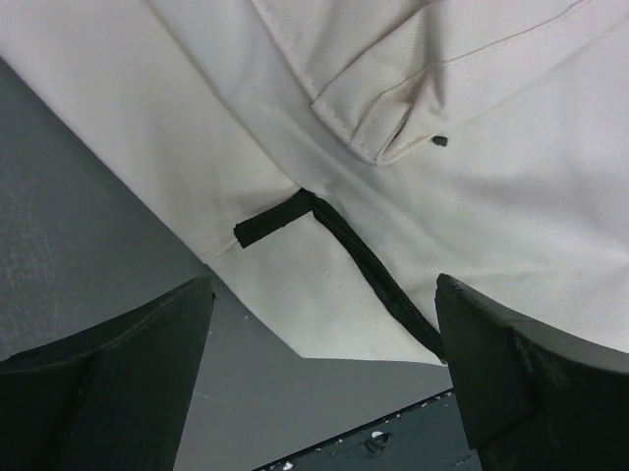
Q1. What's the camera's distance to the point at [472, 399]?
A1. Close to 0.111 metres.

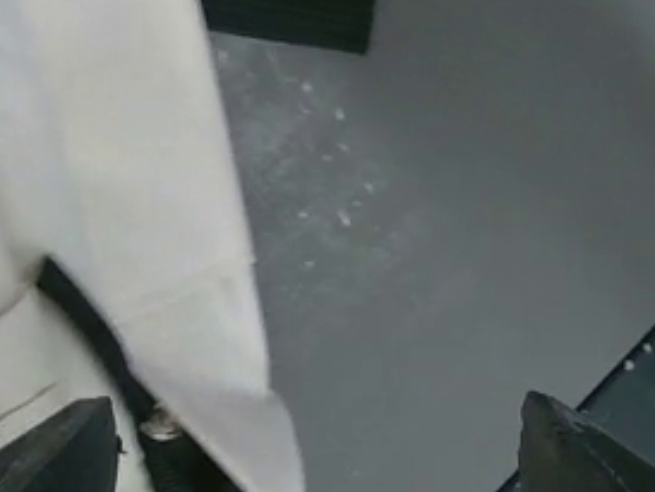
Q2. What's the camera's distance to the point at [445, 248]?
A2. Close to 0.319 metres.

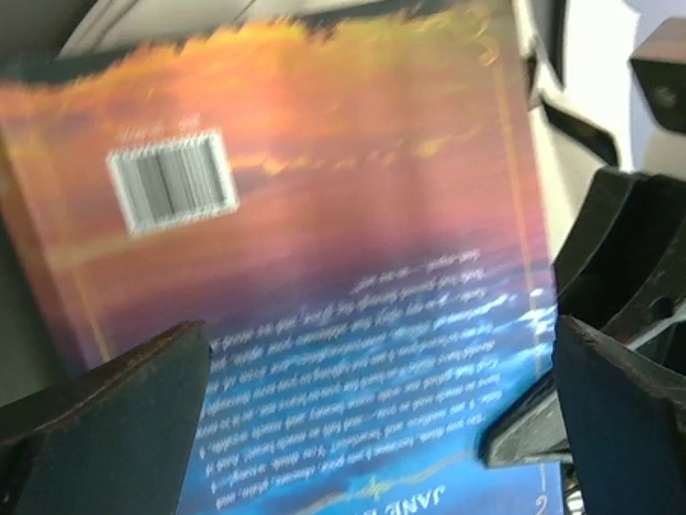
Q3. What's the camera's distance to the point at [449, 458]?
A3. Close to 0.200 metres.

